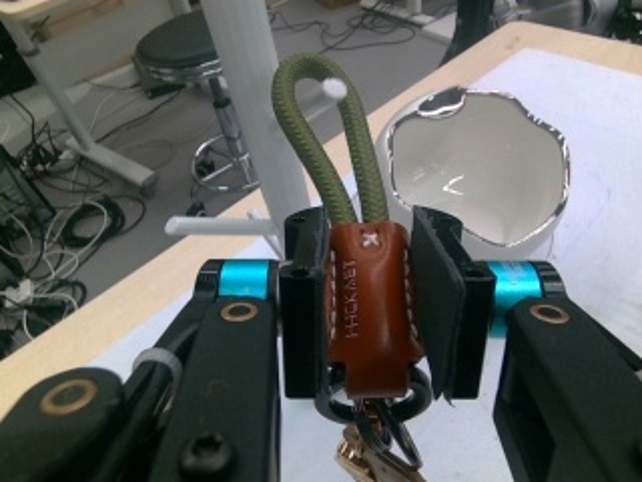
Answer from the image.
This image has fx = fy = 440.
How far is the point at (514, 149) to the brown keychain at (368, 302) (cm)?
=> 25.4 centimeters
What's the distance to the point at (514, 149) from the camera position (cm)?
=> 30.6 centimeters
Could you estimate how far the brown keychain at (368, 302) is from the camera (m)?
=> 0.101 meters
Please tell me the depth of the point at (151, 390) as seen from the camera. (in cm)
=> 6.7 centimeters
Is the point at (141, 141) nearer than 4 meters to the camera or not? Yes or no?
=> yes
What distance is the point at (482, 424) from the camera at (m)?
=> 0.257 meters
